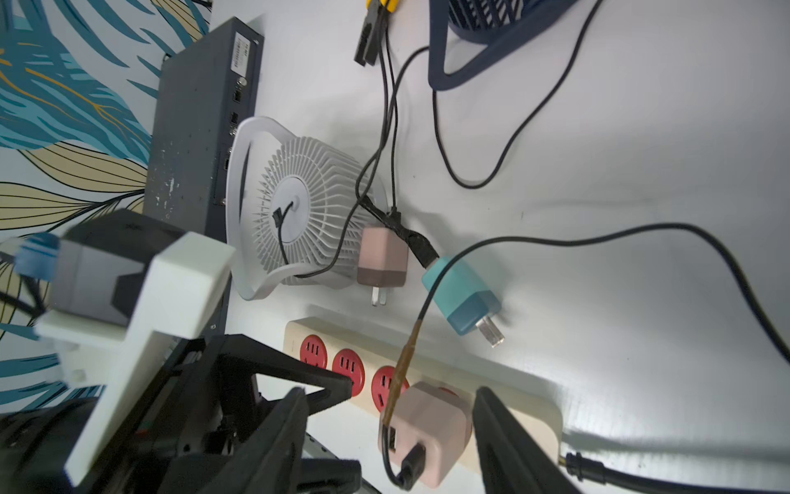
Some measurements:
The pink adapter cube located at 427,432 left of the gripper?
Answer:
Nope
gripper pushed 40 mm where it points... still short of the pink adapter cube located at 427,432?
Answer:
Nope
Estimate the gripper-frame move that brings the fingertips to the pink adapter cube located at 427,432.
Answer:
Right 20 mm, down 64 mm, forward 29 mm
